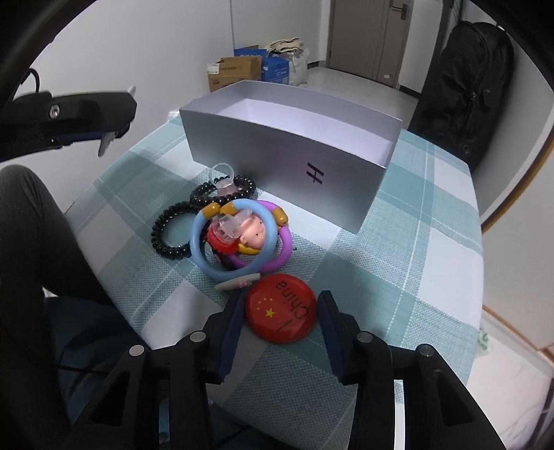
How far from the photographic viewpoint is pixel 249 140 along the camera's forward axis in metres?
0.143

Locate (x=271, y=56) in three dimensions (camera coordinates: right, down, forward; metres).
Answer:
(-0.070, -1.154, 0.972)

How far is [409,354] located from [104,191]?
302 millimetres

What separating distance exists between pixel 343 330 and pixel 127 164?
0.933 feet

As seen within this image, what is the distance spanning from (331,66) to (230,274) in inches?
105.09

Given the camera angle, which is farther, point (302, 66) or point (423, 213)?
point (302, 66)

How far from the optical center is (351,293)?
12.9 cm

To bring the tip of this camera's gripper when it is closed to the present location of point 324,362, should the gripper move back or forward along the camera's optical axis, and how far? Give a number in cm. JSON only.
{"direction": "back", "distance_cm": 2.4}

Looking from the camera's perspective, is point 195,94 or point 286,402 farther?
point 195,94

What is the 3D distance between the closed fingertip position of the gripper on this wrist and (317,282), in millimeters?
23

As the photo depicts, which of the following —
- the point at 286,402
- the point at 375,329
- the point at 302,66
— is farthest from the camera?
the point at 302,66

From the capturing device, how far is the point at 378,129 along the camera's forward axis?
165mm

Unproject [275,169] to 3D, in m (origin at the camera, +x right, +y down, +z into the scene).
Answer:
(-0.005, -0.052, 0.151)

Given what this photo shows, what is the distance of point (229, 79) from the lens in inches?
33.93

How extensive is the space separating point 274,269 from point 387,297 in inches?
3.07

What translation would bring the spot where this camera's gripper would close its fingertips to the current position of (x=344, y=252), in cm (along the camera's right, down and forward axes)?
(4.2, -2.8, 1.6)

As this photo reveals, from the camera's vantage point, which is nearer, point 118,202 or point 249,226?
point 249,226

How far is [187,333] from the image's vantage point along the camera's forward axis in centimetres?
11.2

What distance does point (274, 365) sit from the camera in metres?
0.105

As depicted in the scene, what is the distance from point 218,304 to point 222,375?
6.2 centimetres

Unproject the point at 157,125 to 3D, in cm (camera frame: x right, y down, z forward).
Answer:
(-64.6, -59.5, 85.2)

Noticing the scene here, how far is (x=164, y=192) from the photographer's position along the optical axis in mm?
177

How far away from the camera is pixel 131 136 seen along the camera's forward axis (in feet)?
2.494

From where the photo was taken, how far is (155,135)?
238 millimetres

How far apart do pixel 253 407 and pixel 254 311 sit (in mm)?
57

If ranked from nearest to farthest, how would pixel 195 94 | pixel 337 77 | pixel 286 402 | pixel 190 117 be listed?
1. pixel 286 402
2. pixel 190 117
3. pixel 195 94
4. pixel 337 77

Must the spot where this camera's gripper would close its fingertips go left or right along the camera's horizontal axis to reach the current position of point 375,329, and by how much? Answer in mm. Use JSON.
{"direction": "right", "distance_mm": 56}
